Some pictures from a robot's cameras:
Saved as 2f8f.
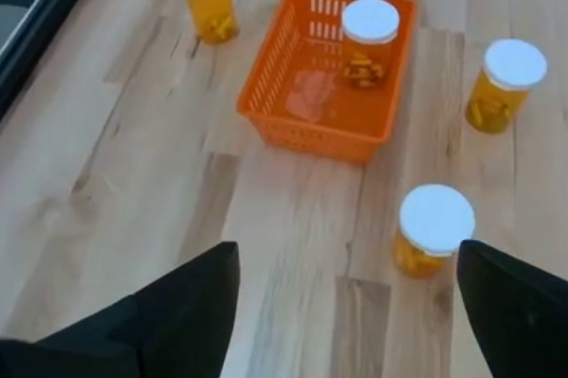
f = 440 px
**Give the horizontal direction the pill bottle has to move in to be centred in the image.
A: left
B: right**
A

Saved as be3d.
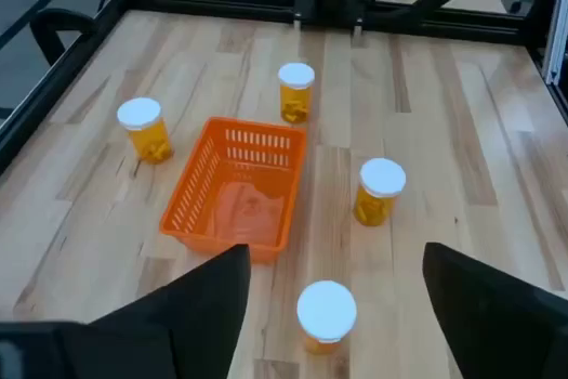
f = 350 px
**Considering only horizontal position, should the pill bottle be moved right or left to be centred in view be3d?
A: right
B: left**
B

